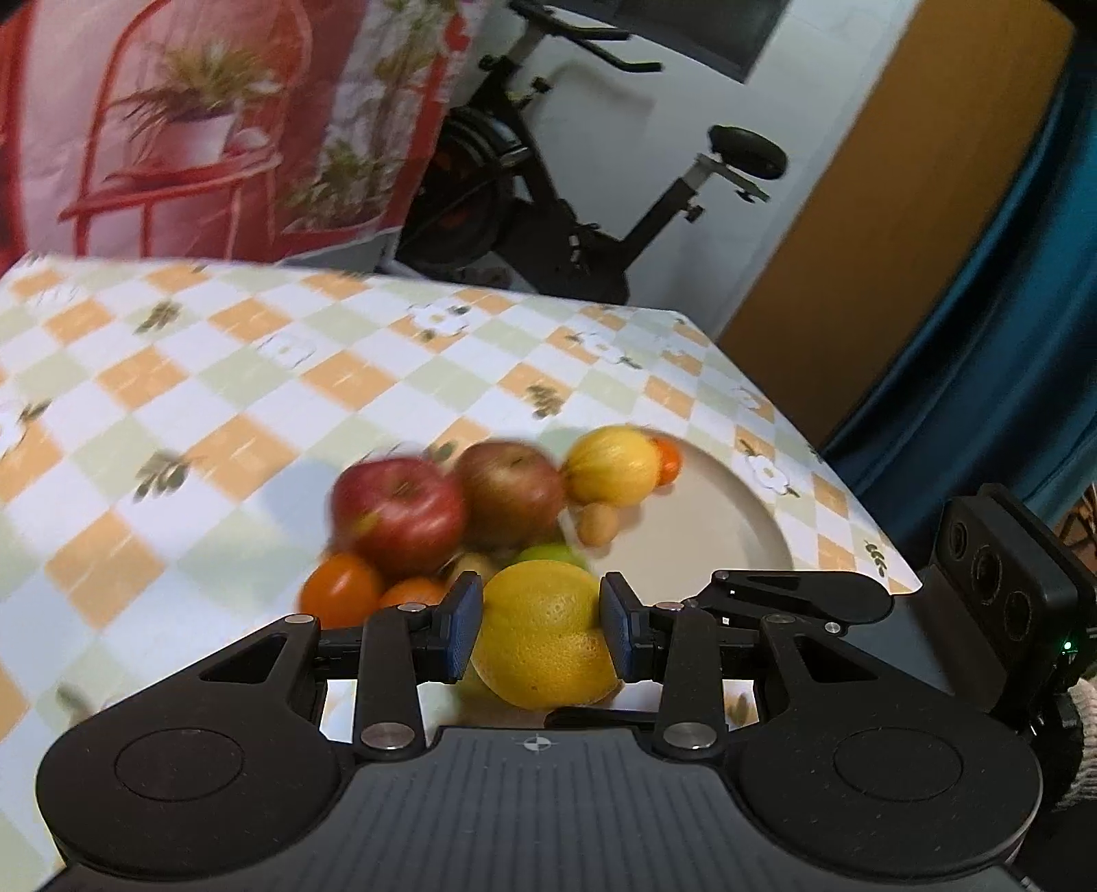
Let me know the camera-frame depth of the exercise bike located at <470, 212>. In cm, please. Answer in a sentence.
The camera sees the exercise bike located at <470, 212> at a depth of 131.6 cm.
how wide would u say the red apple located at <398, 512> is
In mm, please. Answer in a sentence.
For the red apple located at <398, 512>, the width is 62 mm.
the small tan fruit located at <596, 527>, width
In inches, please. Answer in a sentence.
Edge to edge, the small tan fruit located at <596, 527> spans 1.1 in.
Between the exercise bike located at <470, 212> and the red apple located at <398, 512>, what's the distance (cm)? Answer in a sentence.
Measured in 3D, the distance from the exercise bike located at <470, 212> to the red apple located at <398, 512> is 132.4 cm.
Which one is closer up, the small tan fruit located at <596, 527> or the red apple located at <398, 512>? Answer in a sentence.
Between the small tan fruit located at <596, 527> and the red apple located at <398, 512>, the one that comes first in depth is the red apple.
